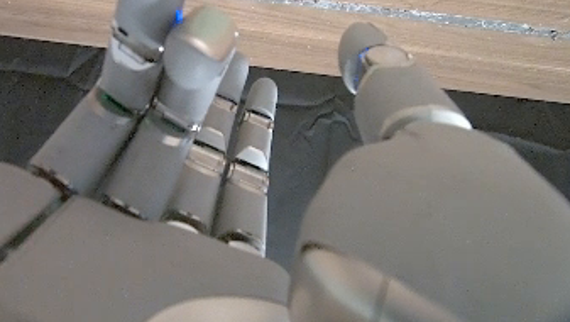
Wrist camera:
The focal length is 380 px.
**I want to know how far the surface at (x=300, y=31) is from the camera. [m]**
0.418 m.

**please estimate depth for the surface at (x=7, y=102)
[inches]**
19.4 in.

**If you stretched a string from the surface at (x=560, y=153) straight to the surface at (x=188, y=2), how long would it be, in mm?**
673 mm.

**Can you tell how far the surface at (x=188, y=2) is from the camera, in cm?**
34.1 cm.

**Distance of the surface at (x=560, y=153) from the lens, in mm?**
726 mm.

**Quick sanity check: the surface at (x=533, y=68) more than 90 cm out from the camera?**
No.

